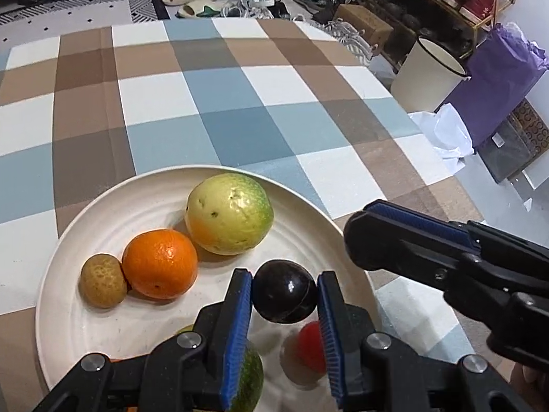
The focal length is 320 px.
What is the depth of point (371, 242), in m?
0.117
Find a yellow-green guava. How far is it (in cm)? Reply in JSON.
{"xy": [228, 214], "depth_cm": 16.6}
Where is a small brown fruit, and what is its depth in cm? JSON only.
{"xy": [103, 280], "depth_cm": 14.2}
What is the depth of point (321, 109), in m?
0.323
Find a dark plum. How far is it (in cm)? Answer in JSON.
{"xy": [284, 291], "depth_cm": 11.5}
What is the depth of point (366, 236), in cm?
11.8
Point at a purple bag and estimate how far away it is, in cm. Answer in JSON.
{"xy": [504, 74], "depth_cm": 95.6}
